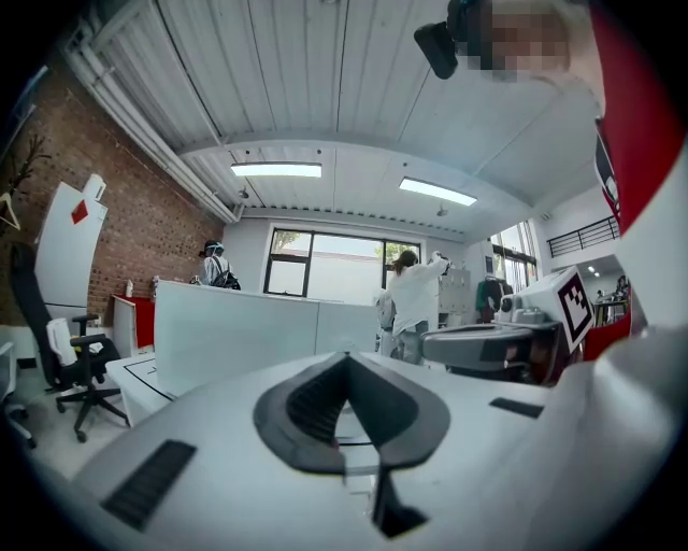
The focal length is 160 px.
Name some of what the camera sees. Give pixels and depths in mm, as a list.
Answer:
- partition panel (237, 334): 237 mm

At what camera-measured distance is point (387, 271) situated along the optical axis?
3.568m

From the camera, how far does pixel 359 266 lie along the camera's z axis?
352.6 cm

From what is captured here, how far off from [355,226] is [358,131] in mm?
2073

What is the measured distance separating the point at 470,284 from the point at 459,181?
215.9cm

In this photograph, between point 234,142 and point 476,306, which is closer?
point 234,142

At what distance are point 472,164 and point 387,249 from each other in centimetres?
234.8

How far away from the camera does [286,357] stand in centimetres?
23.8

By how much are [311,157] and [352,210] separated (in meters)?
1.461

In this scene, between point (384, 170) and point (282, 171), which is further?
point (384, 170)

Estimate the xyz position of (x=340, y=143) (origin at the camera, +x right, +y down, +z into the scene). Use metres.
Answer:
(-0.048, -1.405, 1.467)

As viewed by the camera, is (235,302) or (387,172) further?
(387,172)

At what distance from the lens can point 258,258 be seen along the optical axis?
10.214 feet

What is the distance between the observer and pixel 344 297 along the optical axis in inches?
133.85

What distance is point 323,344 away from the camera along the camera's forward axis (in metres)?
0.241

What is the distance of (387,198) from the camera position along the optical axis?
2.706 meters

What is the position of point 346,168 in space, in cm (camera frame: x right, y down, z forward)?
(2.8, -151.4, 207.8)

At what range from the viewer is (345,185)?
246.4cm
